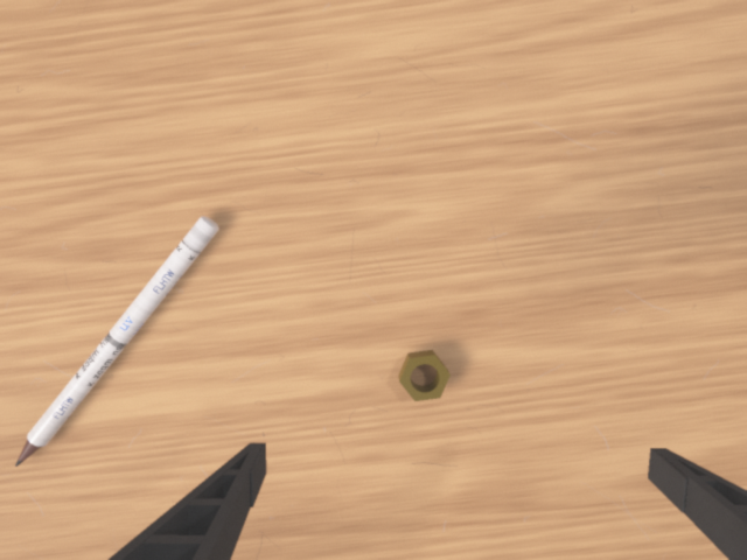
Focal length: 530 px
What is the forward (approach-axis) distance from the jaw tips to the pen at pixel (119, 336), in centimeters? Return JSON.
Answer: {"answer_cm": 8.3}
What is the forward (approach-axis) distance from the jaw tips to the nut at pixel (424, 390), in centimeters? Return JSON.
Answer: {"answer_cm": 8.4}
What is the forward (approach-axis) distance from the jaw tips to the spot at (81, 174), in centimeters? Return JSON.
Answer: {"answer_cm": 9.5}
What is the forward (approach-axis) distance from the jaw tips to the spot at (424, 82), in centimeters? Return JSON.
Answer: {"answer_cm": 9.5}
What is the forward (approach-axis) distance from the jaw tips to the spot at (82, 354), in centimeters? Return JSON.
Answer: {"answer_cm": 9.2}
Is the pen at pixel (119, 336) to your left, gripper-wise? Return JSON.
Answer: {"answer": true}
